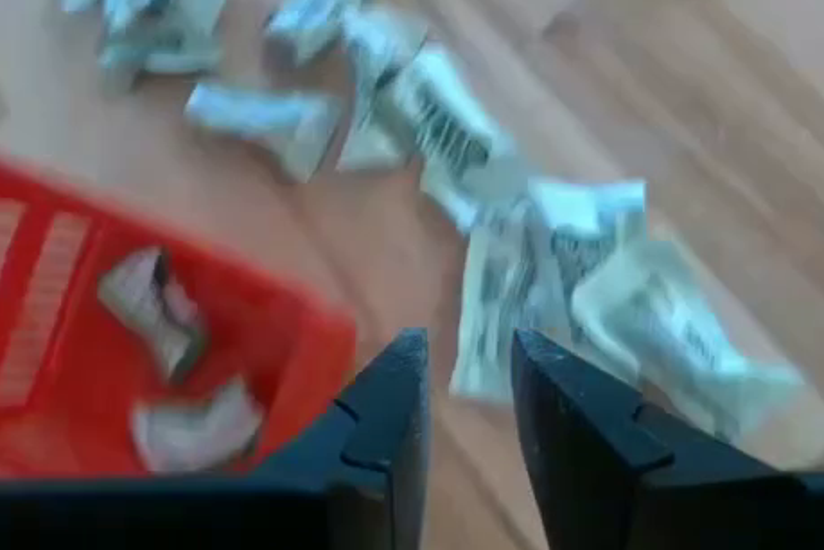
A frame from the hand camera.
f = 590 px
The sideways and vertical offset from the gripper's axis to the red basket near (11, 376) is 177 millimeters left and 74 millimeters down.
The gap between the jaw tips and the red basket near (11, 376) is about 218 millimeters.
